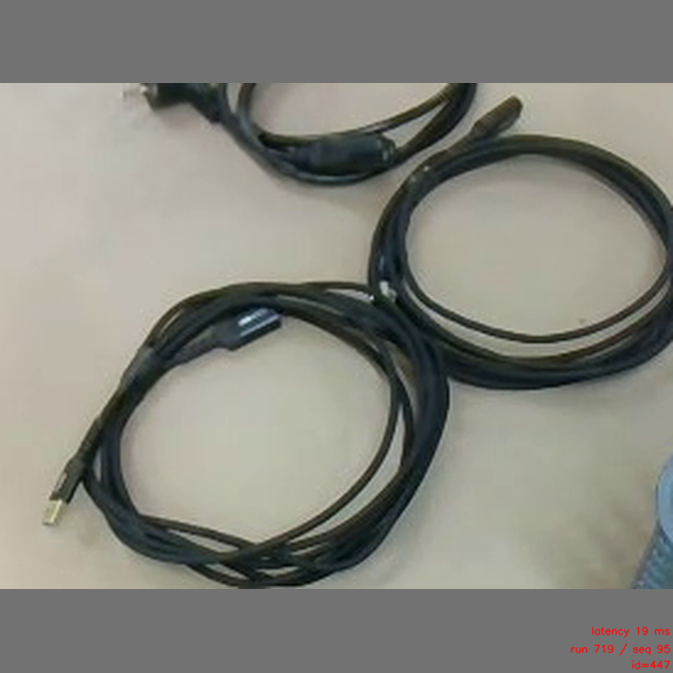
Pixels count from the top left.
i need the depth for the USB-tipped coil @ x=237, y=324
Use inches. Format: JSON {"estimate_in": 17.9}
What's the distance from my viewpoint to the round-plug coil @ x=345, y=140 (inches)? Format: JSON {"estimate_in": 19.1}
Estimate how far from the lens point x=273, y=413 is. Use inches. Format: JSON {"estimate_in": 17.2}
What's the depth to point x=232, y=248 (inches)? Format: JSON {"estimate_in": 19.4}
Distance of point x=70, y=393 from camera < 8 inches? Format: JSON {"estimate": false}
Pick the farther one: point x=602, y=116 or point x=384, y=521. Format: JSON {"estimate": "point x=602, y=116"}
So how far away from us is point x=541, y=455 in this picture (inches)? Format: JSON {"estimate_in": 16.1}
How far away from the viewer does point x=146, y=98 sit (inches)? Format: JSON {"estimate_in": 22.5}
